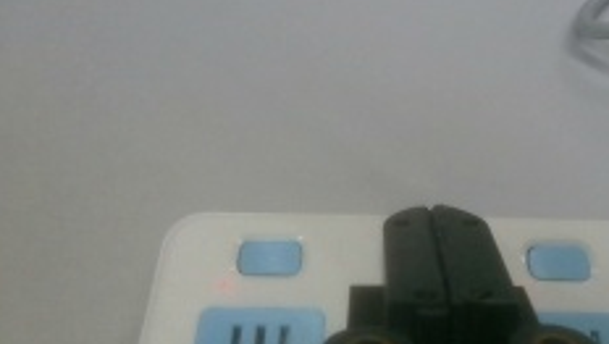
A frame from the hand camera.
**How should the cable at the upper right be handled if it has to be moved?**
Grip it gently and move it slowly, without yanking or sharply bending it.

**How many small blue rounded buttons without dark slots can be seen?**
Two.

**camera to the strip at (221, 295) distance pls
Roughly is fine.**
Roughly 6 in.

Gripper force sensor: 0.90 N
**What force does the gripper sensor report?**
The gripper force sensor reports 0.90 N.

**distance from the point at (439, 237) to the strip at (221, 295)? Roughly is fine.**
Roughly 3 in.

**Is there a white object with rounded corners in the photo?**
Yes, there is.

